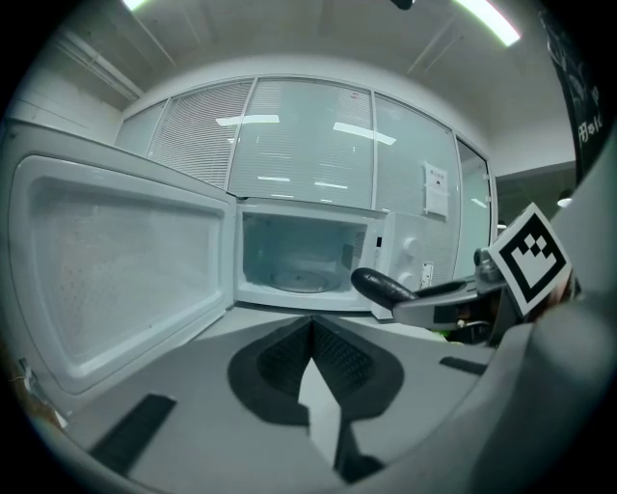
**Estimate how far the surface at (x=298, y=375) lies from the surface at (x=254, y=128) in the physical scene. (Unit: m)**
1.358 m.

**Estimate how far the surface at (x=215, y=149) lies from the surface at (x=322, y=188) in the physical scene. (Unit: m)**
0.907 m.

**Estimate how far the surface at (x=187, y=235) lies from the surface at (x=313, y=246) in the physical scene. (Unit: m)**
0.452 m.

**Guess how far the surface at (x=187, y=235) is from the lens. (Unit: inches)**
6.9 in.

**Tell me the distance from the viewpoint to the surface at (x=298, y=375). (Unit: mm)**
81 mm.

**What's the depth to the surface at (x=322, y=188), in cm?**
97.1 cm.

